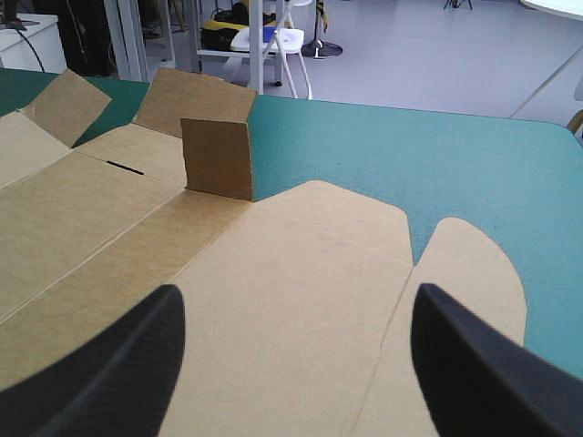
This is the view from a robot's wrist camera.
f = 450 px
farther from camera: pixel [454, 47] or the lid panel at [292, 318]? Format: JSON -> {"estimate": "pixel [454, 47]"}
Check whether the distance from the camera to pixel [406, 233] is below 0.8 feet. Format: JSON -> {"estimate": false}
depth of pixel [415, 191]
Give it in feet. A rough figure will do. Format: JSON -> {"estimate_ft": 2}
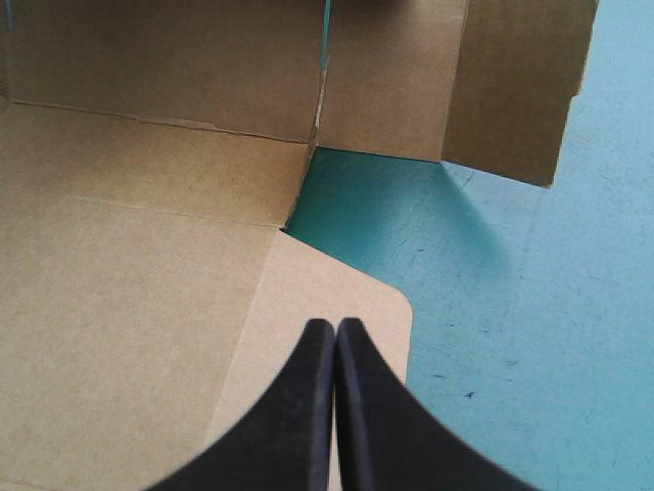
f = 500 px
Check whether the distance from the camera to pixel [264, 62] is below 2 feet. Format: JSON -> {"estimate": true}
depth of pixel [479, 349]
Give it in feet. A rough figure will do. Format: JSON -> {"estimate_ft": 1}
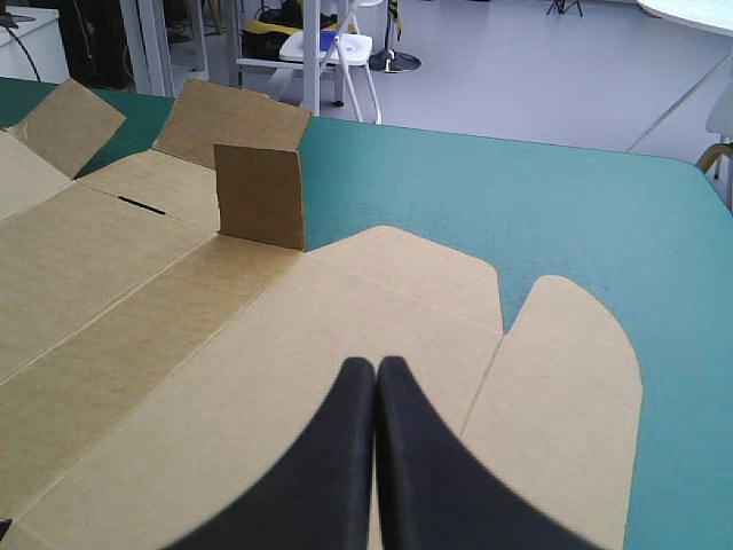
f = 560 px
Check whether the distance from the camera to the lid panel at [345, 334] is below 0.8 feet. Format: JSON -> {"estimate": false}
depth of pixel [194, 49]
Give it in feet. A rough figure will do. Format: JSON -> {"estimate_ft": 9}
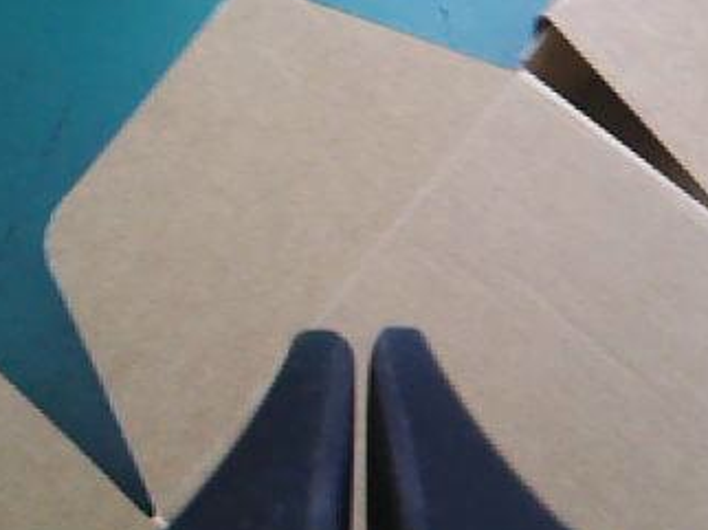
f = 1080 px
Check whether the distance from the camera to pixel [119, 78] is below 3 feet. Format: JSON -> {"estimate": true}
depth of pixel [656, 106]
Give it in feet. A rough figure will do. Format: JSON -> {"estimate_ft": 1}
